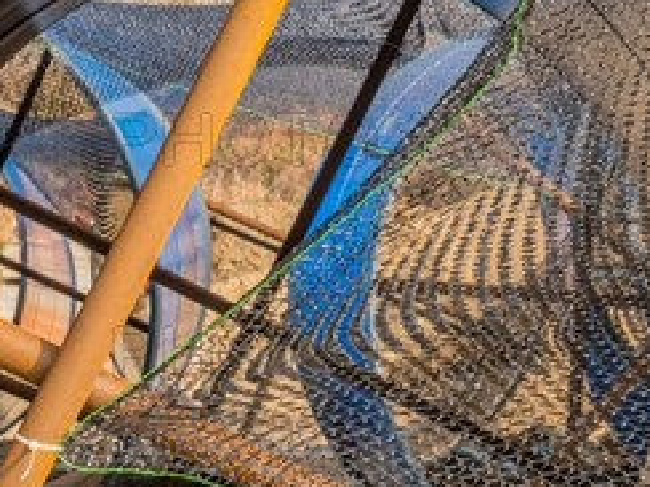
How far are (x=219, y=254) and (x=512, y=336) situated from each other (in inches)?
493

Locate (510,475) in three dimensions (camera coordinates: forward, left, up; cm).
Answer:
(364, -31, -38)

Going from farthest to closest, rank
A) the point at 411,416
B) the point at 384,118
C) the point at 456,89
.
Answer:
the point at 384,118 > the point at 411,416 > the point at 456,89

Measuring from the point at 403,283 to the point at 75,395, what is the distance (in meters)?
0.80

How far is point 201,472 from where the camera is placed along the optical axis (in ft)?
10.8

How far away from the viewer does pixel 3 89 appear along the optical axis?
1046 cm

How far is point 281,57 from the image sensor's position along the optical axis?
9465 millimetres

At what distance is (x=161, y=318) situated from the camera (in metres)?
9.66

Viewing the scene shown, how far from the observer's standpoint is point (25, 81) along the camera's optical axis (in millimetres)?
10344

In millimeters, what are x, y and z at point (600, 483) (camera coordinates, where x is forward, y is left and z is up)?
(3628, -455, -396)

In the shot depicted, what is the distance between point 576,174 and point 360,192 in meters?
0.90

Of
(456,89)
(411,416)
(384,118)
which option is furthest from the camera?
(384,118)

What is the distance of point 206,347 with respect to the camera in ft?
10.7

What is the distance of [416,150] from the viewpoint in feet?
10.1

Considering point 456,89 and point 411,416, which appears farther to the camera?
point 411,416

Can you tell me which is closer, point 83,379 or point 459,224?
point 83,379

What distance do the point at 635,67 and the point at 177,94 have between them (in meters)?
6.76

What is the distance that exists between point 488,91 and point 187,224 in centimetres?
675

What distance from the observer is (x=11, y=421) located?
10830mm

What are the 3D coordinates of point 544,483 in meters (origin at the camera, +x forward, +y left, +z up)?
(3.60, -0.36, -0.39)

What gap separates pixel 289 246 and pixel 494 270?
2722mm

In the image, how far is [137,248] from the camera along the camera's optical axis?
323 centimetres

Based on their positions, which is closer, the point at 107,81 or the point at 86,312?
the point at 86,312
